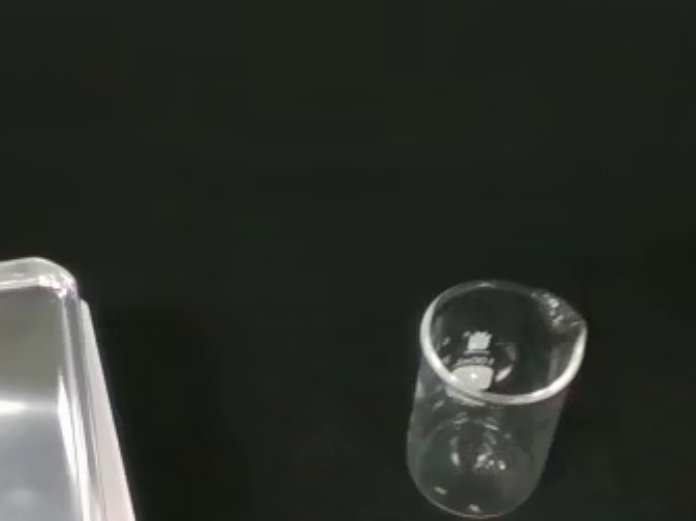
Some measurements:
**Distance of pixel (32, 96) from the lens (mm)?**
615 mm from the camera.

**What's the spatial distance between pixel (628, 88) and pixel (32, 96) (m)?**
I get 0.293 m.

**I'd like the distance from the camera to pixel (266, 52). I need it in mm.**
The camera is 648 mm from pixel (266, 52).

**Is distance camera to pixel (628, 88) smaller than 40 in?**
Yep.

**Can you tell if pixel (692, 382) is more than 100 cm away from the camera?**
Nope.

